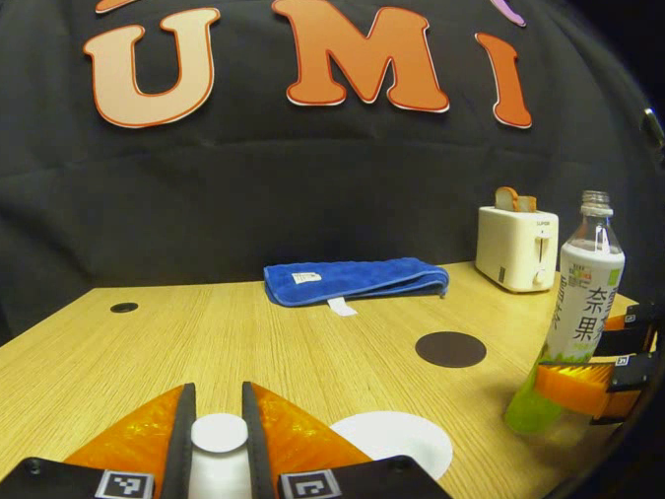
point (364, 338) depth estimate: 0.426 meters
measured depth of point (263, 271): 0.668 meters
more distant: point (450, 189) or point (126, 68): Point (450, 189)
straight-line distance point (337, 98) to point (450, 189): 0.327 meters
